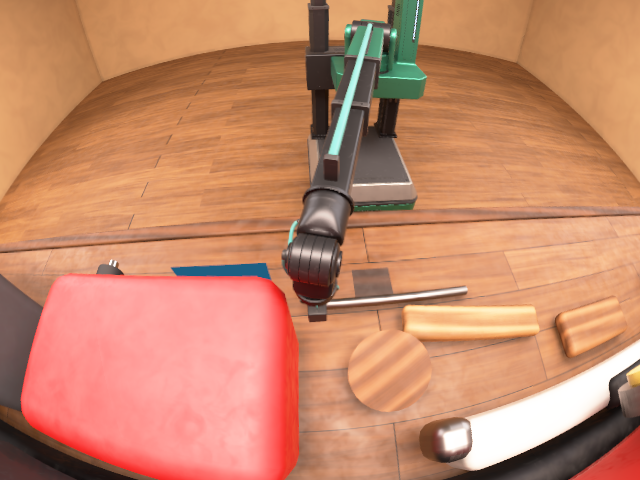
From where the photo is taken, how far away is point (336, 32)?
3.322 m

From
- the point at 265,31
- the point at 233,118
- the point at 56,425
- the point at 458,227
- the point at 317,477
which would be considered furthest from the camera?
the point at 265,31

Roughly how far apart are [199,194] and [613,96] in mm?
4339

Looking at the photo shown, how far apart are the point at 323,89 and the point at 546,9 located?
14.448 feet

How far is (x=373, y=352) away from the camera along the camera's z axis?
1.915ft

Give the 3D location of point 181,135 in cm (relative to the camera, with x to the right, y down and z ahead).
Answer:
(-105.7, -79.7, 196.9)

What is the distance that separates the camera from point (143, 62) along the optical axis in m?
3.266

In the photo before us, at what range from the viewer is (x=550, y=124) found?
2198 mm

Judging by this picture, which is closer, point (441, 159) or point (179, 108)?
point (441, 159)

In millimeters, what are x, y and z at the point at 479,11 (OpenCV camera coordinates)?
(2323, -3328, 2900)

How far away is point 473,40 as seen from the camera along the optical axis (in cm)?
330.2

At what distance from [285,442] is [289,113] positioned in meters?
2.147

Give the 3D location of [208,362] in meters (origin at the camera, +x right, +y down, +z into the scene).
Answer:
(-0.148, 0.162, 0.346)

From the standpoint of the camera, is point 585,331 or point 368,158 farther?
point 368,158

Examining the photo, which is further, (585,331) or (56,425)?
(585,331)

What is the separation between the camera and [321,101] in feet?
4.143

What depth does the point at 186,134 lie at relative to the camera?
6.470 feet

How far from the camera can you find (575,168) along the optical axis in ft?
5.809

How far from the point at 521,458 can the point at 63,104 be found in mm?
4963

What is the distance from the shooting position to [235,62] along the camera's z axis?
293.4 centimetres

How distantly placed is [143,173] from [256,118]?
3.024 ft

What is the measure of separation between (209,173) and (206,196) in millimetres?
205

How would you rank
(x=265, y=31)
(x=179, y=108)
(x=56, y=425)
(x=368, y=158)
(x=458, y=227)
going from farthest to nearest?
(x=265, y=31) > (x=179, y=108) > (x=368, y=158) > (x=458, y=227) > (x=56, y=425)
